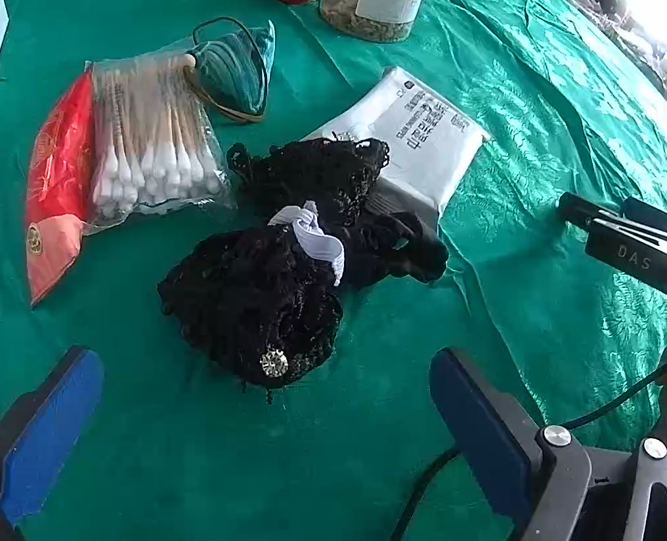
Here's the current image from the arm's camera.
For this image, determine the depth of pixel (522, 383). 182 mm
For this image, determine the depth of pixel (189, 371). 148 mm
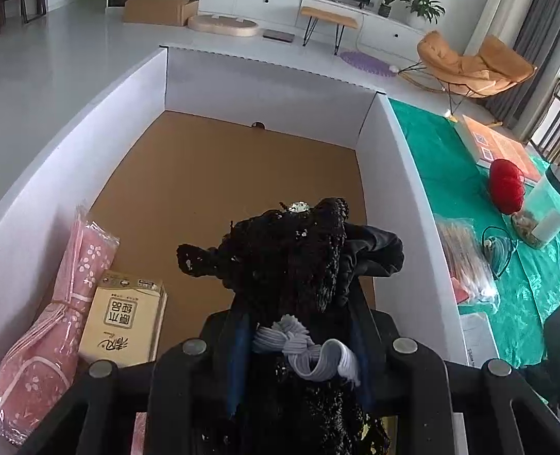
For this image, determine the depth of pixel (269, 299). 106 mm
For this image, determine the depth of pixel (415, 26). 2254 mm
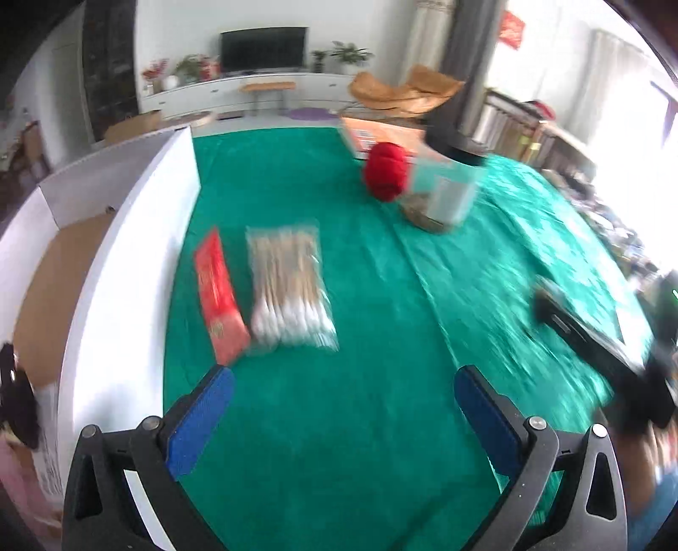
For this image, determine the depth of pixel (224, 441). 144 mm
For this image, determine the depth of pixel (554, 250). 348 mm
